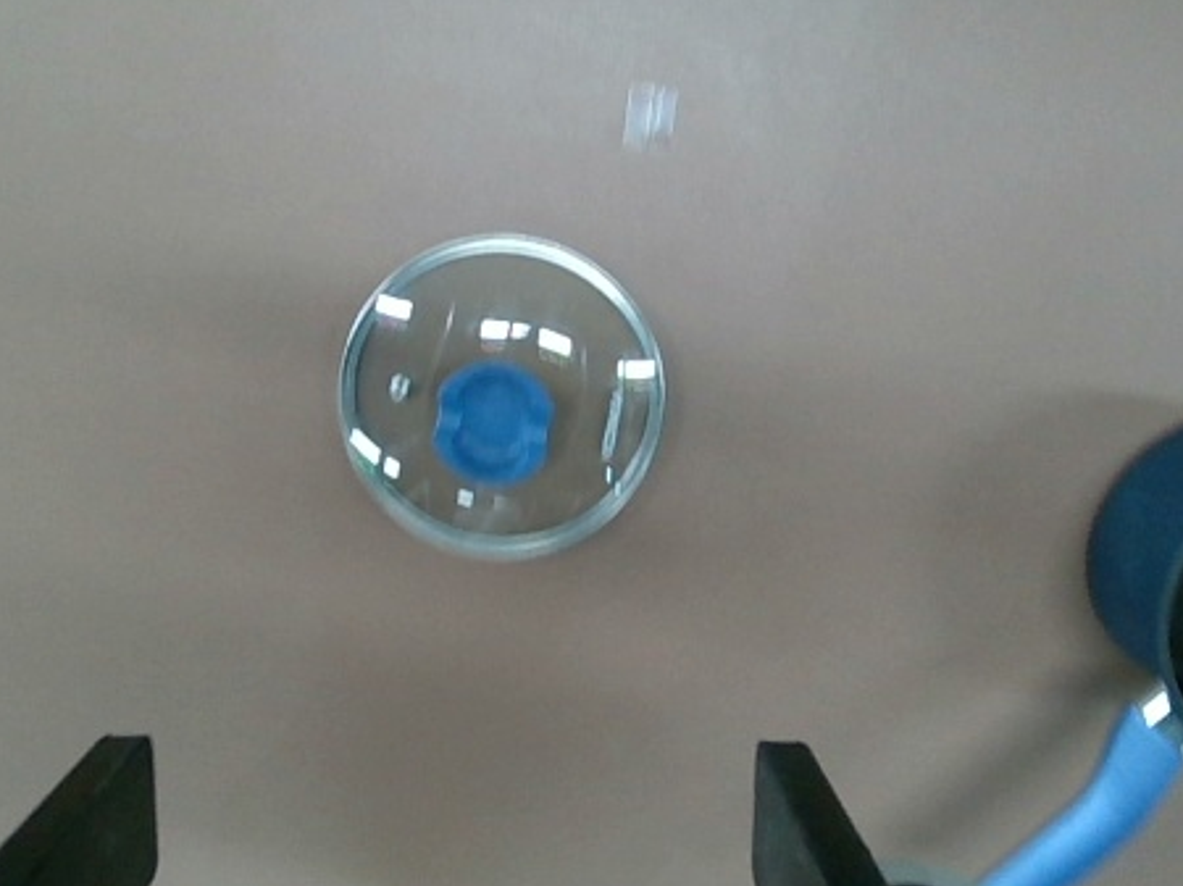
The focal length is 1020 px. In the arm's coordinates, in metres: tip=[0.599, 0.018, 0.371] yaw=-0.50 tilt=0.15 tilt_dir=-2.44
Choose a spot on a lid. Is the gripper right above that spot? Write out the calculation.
Lid: pixel (503, 398)
Spot straight below the gripper: (542, 326)
Error right in the image ≈ -0.017 m
Error up in the image ≈ -0.024 m
Image right, in the arm's axes = (cos(yaw), sin(yaw)) = (cos(-0.50), sin(-0.50)) = (0.878, -0.479)
Image up, in the arm's axes = (-sin(yaw), cos(yaw)) = (0.479, 0.878)
Move = error right × image right + error up × image up = -0.017 × (0.878, -0.479) + (-0.024) × (0.479, 0.878) = (-0.026, -0.013) m
Target = tip + move = (0.599, 0.018) + (-0.026, -0.013) = (0.573, 0.005) m
Distance to move = √((-0.026)² + (-0.013)²) = 0.029 m
Lined up (within 0.02 m)? 0.029 ≥ 0.02, so no
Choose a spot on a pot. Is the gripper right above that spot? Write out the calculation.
Pot: pixel (1171, 556)
Spot straight below the gripper: (542, 326)
Error right in the image ≈ 0.290 m
Error up in the image ≈ -0.097 m
Image right, in the arm's axes = (cos(yaw), sin(yaw)) = (cos(-0.50), sin(-0.50)) = (0.878, -0.479)
Image up, in the arm's axes = (-sin(yaw), cos(yaw)) = (0.479, 0.878)
Move = error right × image right + error up × image up = 0.290 × (0.878, -0.479) + (-0.097) × (0.479, 0.878) = (0.208, -0.224) m
Target = tip + move = (0.599, 0.018) + (0.208, -0.224) = (0.807, -0.206) m
Distance to move = √(0.208² + (-0.224)²) = 0.306 m
Lined up (within 0.02 m)? 0.306 ≥ 0.02, so no
